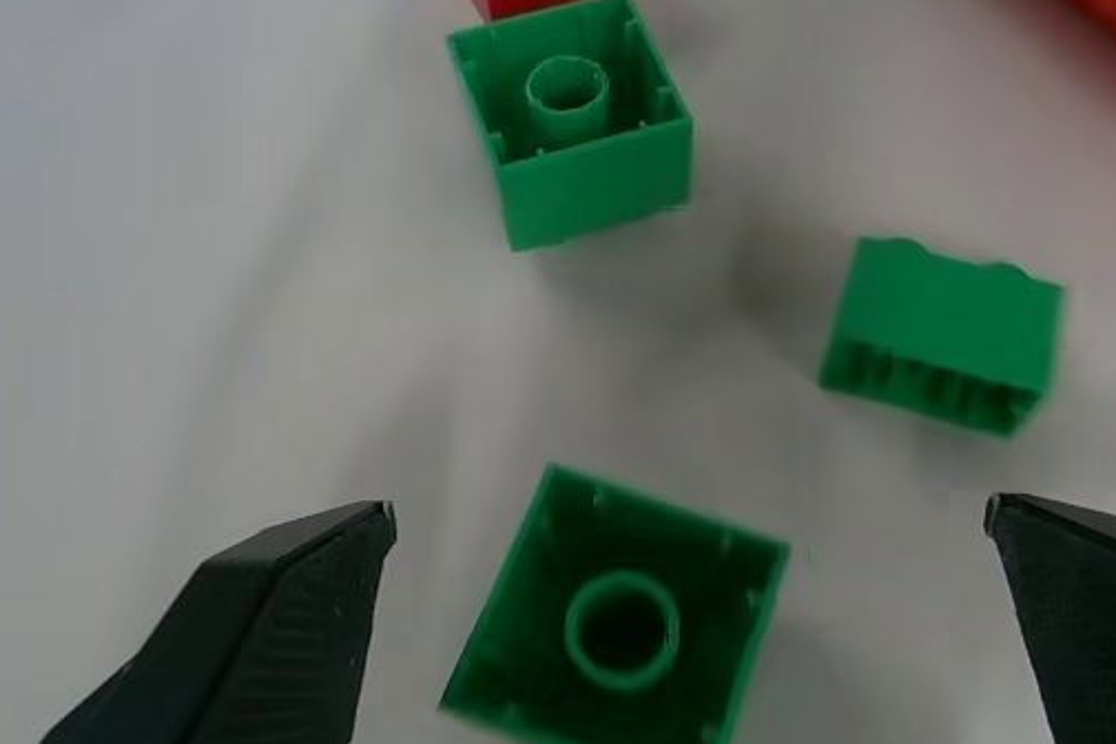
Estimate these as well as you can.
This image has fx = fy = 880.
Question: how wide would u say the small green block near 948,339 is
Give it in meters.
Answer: It's about 0.031 m across.

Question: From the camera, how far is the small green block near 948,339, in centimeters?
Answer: 12.5 cm from the camera.

